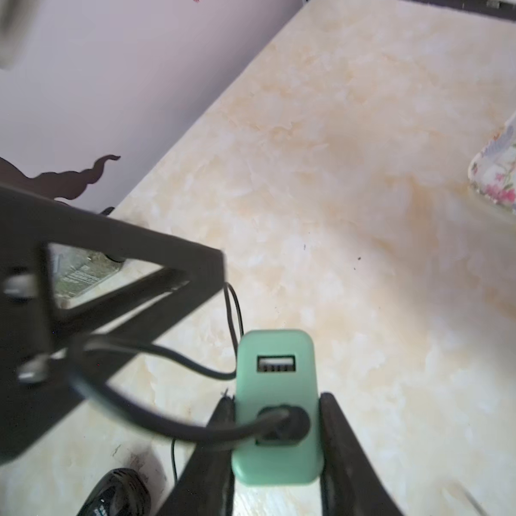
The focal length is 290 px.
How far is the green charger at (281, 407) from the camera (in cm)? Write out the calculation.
Actual span ≈ 2.5 cm
Edges: (235, 407), (318, 407)
Span in pixels = 318 - 235 = 83 px
Depth = focal length * actual span / span in pixels = 290 * 2.5 / 83 = 8.7 cm
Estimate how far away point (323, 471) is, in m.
0.08
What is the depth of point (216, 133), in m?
0.39
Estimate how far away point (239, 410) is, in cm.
8.8
